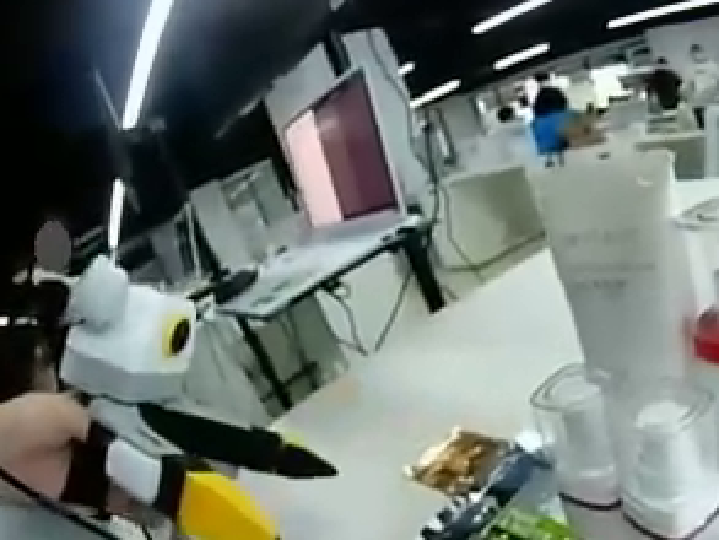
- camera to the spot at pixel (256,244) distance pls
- 492.3 centimetres
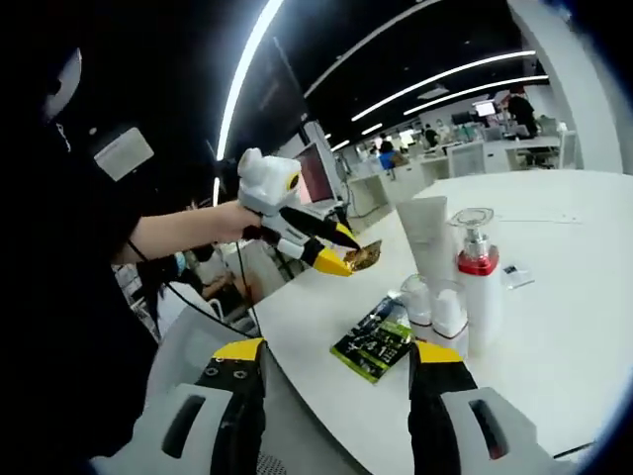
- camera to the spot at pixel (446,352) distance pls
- 8.5 centimetres
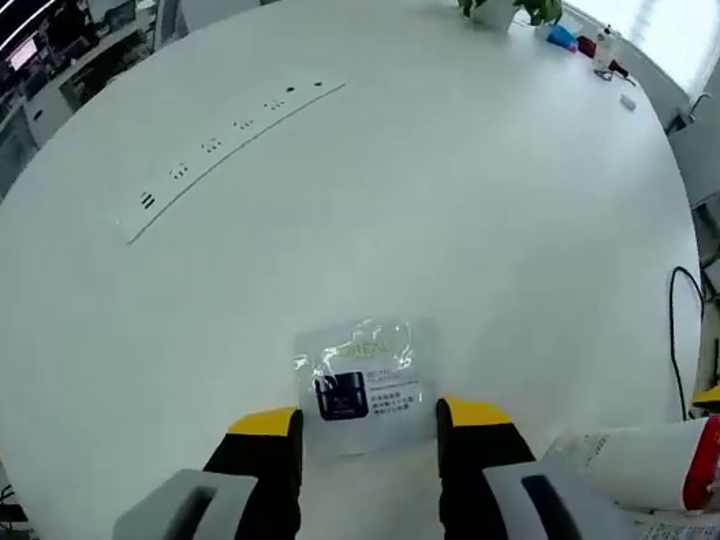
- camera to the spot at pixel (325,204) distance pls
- 21.1 centimetres
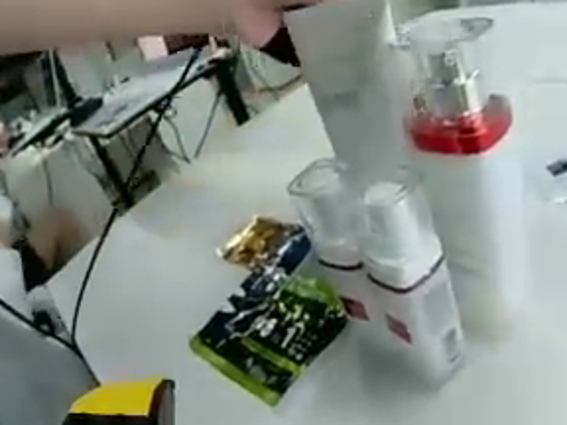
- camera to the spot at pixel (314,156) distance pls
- 50.0 centimetres
